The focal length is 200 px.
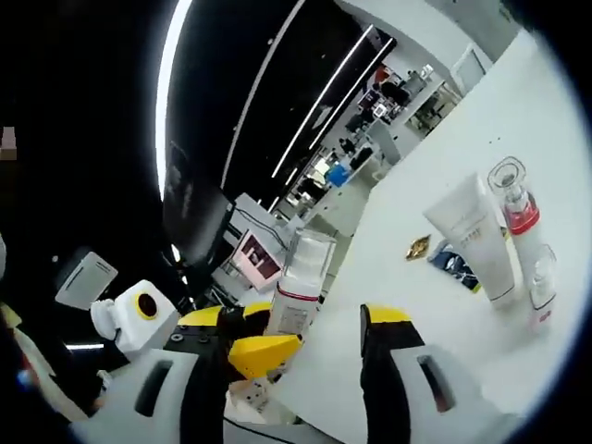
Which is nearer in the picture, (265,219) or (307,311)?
(307,311)

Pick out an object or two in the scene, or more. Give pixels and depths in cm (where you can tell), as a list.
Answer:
- red band (526, 225)
- white table (407, 296): 31.9 cm
- small bottle (541, 277)
- white tube (476, 236)

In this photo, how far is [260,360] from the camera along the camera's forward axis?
103 millimetres

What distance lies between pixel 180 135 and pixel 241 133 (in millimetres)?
1429

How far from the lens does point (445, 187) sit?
16.42 inches

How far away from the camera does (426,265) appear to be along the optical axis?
0.33 m

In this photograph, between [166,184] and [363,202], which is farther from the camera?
[363,202]

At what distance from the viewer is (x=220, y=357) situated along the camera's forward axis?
2.69 inches

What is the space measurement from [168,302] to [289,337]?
139 mm

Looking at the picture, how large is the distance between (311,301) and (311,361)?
42.9 cm

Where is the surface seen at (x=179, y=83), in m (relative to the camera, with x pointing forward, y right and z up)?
(1.519, -1.286, 1.584)

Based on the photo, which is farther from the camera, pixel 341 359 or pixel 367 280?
pixel 367 280

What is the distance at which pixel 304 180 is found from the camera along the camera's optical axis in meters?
4.86

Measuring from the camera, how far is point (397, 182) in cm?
80.7

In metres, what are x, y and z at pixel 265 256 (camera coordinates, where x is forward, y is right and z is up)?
(0.741, -0.108, -0.129)

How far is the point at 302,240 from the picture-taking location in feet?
0.39

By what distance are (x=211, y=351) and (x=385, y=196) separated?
3.037 ft

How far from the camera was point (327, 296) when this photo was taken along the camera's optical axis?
0.65 metres
